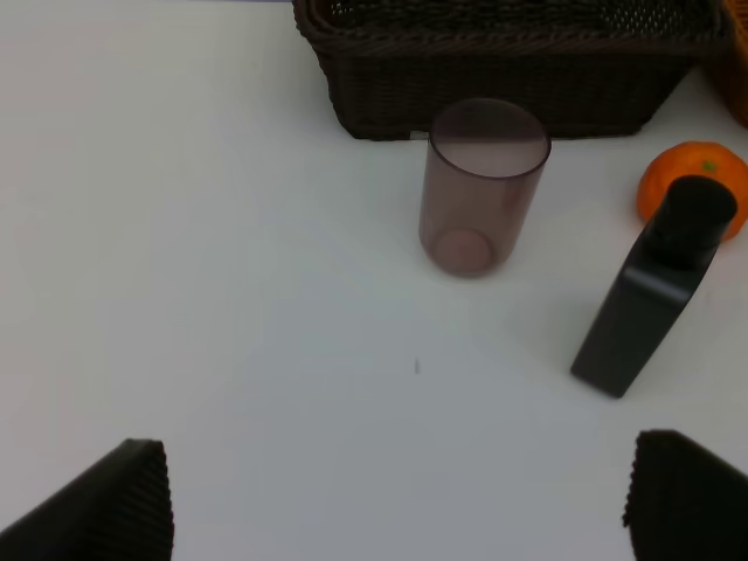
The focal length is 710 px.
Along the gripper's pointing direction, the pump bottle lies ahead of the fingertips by 20.8cm.
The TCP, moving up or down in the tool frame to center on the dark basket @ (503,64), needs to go 2.6cm up.
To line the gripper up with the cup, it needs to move 5.4cm right.
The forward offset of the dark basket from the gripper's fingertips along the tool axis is 37.4cm.
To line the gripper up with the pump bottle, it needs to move 12.9cm right.
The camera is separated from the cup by 38.5cm.
